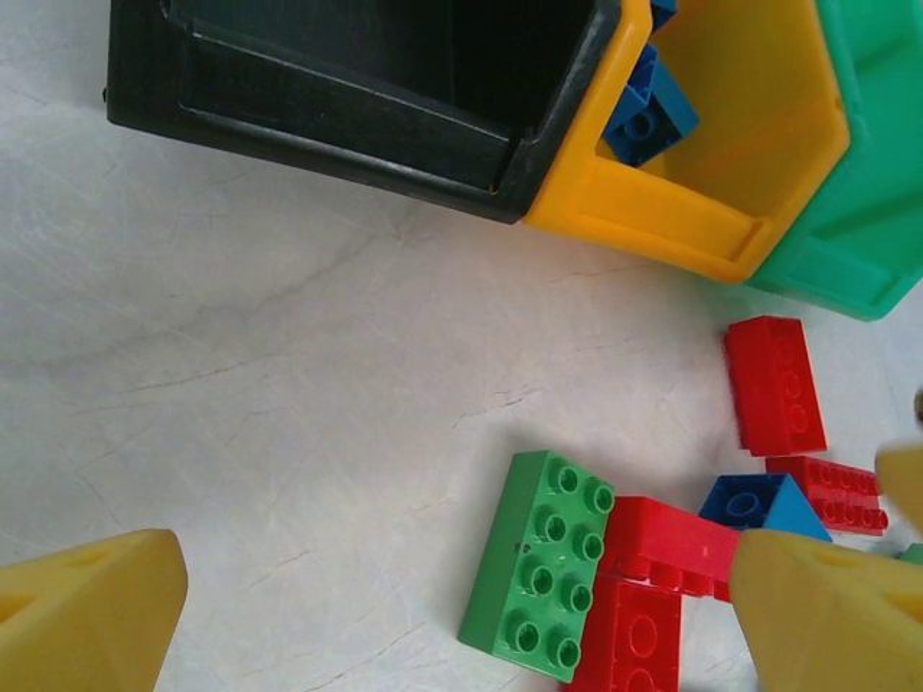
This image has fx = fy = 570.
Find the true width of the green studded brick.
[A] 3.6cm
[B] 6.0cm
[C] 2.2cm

[A] 3.6cm

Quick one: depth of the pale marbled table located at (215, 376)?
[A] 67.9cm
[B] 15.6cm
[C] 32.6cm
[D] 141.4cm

[B] 15.6cm

